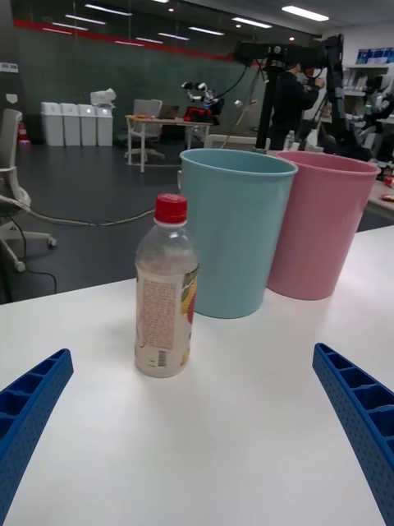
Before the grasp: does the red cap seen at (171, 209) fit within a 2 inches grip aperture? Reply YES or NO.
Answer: YES
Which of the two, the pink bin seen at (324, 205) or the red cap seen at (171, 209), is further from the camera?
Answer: The pink bin lies farther out.
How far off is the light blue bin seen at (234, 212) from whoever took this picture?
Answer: I'd estimate 40.5 centimetres.
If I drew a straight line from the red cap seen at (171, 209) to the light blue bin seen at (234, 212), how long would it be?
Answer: Best guess: 12.7 centimetres.
